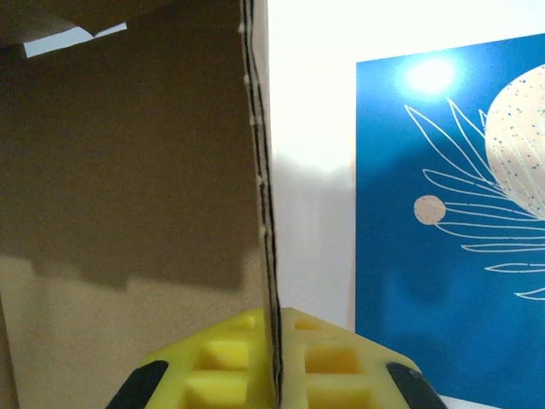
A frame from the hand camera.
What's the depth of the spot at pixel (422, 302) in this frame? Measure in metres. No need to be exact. 0.41 m
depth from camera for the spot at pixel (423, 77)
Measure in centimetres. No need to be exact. 40 cm
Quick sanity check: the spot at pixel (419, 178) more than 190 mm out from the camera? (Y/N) Y
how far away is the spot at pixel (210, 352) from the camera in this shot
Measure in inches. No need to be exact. 3 in
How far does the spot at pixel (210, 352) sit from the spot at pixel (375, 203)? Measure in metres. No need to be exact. 0.39 m
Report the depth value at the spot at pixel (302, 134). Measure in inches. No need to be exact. 18 in
